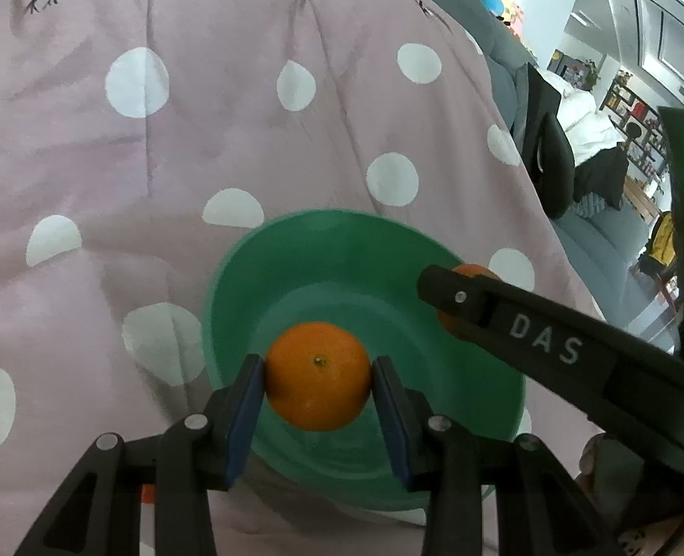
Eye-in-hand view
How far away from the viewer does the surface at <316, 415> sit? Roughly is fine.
11 cm

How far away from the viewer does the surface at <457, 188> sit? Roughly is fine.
37 cm

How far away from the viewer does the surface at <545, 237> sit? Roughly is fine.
35 cm

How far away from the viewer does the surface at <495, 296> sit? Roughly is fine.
8 cm

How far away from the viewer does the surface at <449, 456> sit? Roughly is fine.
6 cm

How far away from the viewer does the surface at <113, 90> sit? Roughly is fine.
18 cm

